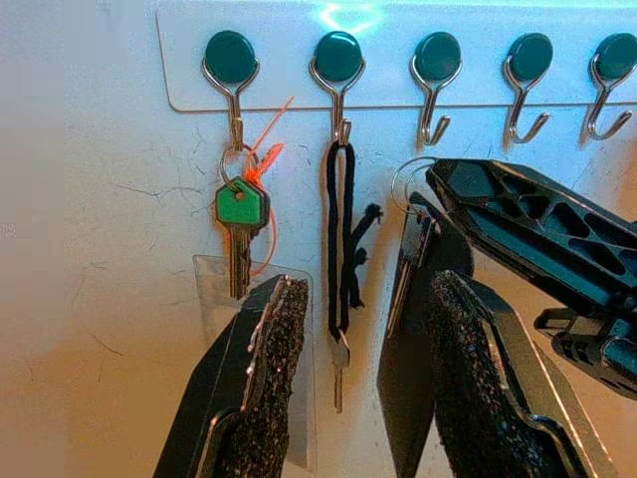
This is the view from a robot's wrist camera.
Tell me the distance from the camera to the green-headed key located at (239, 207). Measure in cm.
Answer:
13.0 centimetres.
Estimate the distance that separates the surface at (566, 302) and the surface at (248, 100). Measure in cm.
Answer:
11.1 centimetres.
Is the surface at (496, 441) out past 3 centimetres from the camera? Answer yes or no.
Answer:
Yes.
